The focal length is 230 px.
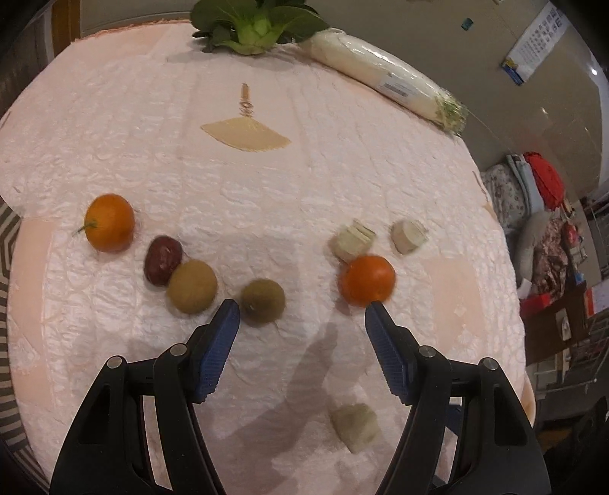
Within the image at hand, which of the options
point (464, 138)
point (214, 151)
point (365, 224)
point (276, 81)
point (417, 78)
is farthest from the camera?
point (464, 138)

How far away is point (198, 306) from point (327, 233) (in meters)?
0.100

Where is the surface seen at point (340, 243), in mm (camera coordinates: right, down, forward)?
(25, -3, 149)

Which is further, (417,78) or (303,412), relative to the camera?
(417,78)

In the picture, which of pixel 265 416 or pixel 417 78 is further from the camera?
pixel 417 78

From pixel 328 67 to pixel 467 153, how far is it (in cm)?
30.0

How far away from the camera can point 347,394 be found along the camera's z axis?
0.422ft

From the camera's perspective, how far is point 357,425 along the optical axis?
99 millimetres

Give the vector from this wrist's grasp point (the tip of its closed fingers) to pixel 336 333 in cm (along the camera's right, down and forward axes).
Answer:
(2.3, 1.9, 1.1)

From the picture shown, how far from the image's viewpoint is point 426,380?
0.190 ft

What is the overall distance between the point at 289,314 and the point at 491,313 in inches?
10.08

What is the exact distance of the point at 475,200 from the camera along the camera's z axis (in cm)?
28.3

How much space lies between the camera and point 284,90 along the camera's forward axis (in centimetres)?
21.6

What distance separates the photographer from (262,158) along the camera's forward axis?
0.559 ft

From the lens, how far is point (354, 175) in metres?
0.199

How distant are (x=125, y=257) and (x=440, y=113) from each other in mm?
441

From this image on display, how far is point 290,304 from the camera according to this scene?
0.138m

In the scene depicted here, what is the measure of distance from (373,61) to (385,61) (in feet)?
0.066

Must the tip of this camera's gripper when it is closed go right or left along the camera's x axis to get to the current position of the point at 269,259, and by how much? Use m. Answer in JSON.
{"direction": "left", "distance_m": 0.019}

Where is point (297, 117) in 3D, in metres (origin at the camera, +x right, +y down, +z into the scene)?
(-0.004, -0.127, 0.204)

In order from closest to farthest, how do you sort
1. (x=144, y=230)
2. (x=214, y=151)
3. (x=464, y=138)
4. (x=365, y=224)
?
(x=144, y=230) < (x=214, y=151) < (x=365, y=224) < (x=464, y=138)

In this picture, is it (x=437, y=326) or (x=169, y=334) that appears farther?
(x=437, y=326)

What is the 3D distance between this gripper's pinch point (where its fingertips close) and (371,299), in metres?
0.043

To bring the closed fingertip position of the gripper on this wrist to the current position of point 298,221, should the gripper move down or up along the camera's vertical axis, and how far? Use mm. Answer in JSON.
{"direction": "up", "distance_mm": 54}

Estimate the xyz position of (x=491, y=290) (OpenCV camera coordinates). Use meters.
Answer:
(0.244, 0.054, 0.224)

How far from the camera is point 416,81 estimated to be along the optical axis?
25.5 cm

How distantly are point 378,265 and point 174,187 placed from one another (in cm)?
14.1
